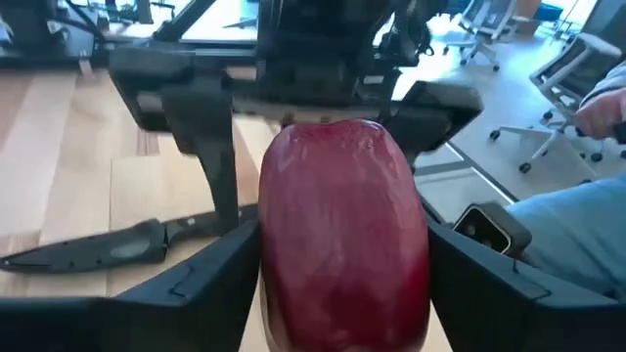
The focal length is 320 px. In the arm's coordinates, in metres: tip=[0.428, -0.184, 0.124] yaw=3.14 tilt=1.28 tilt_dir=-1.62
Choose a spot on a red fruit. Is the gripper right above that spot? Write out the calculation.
Red fruit: at (341, 235)
Going straight down, the gripper lands at: (344, 234)
Offset right in the image ≈ -0.006 m
Offset up in the image ≈ -0.019 m
Image right, in the arm's axes = (cos(yaw), sin(yaw)) = (cos(3.14), sin(3.14)) = (-1.000, 0.002)
Image up, in the arm's axes = (-sin(yaw), cos(yaw)) = (-0.002, -1.000)
Move = offset right × image right + offset up × image up = -0.006 × (-1.000, 0.002) + (-0.019) × (-0.002, -1.000) = (0.006, 0.019) m
Goal = tip + move = (0.428, -0.184) + (0.006, 0.019) = (0.434, -0.165) m
Length of the move = √(0.006² + 0.019²) = 0.01992 m
Lined up (within 0.02 m)? 0.01992 < 0.02, so yes
